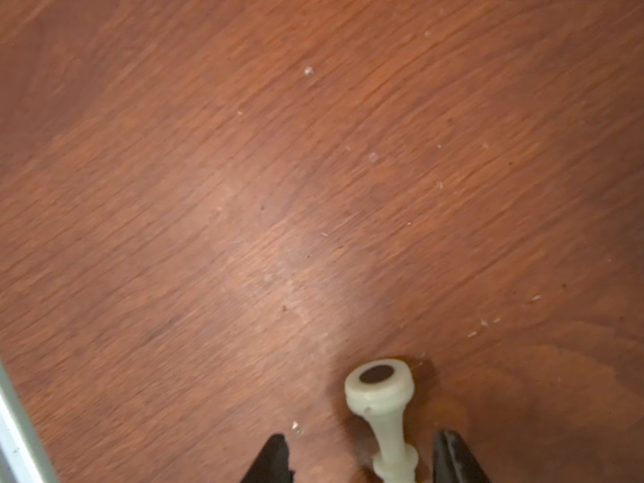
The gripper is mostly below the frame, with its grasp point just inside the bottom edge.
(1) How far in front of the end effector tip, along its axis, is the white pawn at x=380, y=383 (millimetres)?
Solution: The white pawn at x=380, y=383 is 16 mm ahead.
